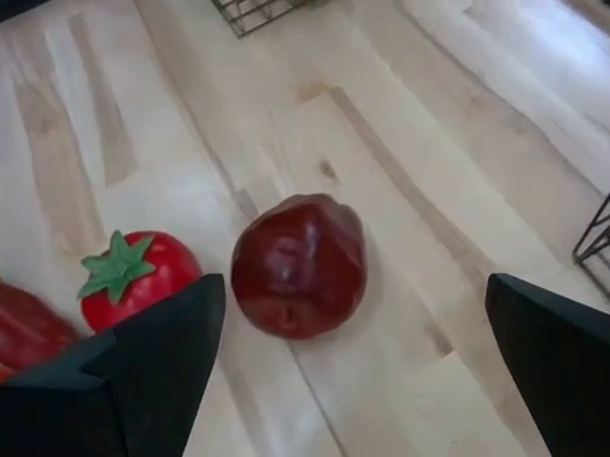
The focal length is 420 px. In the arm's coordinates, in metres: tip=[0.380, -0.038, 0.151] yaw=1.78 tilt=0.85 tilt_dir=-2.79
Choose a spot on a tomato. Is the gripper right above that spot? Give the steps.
Tomato: at (146, 267)
Spot straight below the gripper: (390, 377)
Offset right in the picture: about -0.125 m
Offset up in the picture: about 0.050 m
Picture right, in the arm's axes = (cos(yaw), sin(yaw)) = (cos(1.78), sin(1.78)) = (-0.208, 0.978)
Picture up, in the arm's axes = (-sin(yaw), cos(yaw)) = (-0.978, -0.208)
Move = offset right * picture right + offset up * picture up = -0.125 * (-0.208, 0.978) + 0.050 * (-0.978, -0.208) = (-0.023, -0.133) m
New position = tip + move = (0.380, -0.038) + (-0.023, -0.133) = (0.357, -0.171) m
Length of the move = sqrt((-0.023)^2 + (-0.133)^2) = 0.135 m
Lined up (within 0.02 m)? 0.135 >= 0.02, so no
